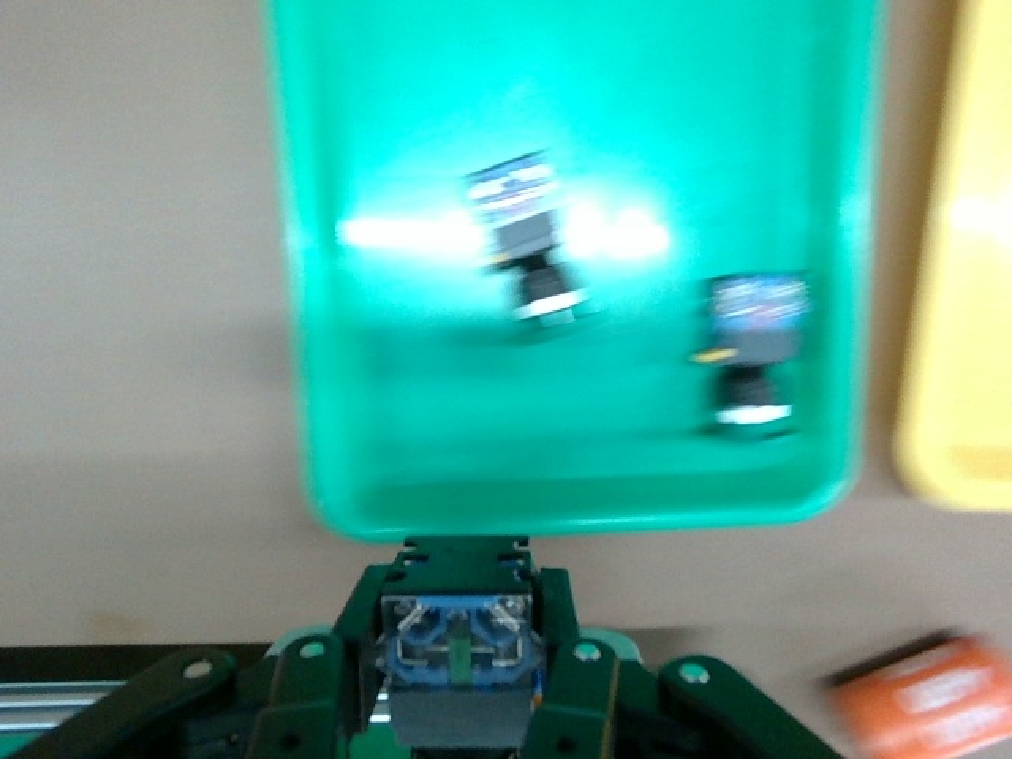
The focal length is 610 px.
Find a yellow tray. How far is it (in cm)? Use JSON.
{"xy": [954, 438], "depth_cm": 30.8}
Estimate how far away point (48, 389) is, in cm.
29.3
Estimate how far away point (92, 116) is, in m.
0.273
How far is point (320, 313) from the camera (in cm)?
27.0
